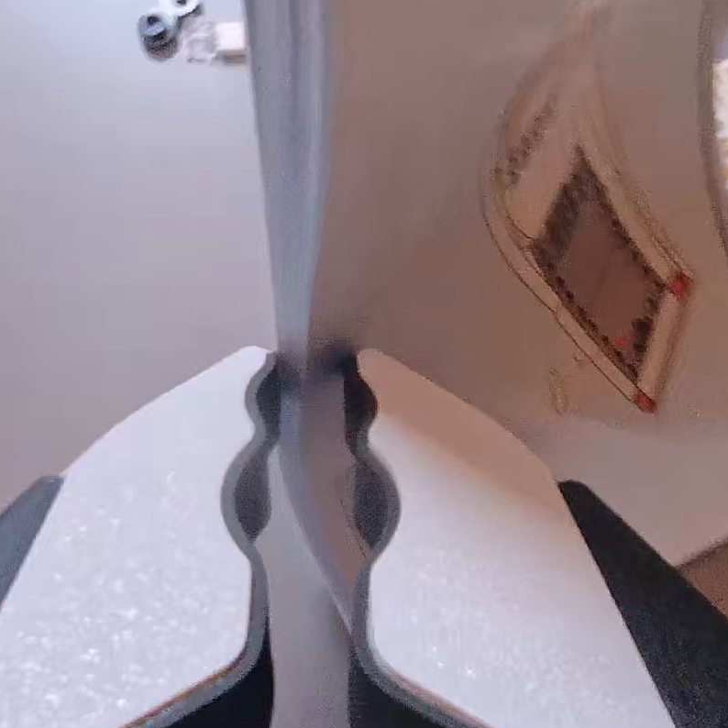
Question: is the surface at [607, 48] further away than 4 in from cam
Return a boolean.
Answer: True

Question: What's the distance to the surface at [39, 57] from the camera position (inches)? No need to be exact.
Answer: Around 8 in

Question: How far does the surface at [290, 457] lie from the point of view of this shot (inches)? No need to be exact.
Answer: Around 6 in

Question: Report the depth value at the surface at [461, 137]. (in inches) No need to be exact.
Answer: Around 6 in

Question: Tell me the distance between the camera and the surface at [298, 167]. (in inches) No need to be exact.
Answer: Around 5 in

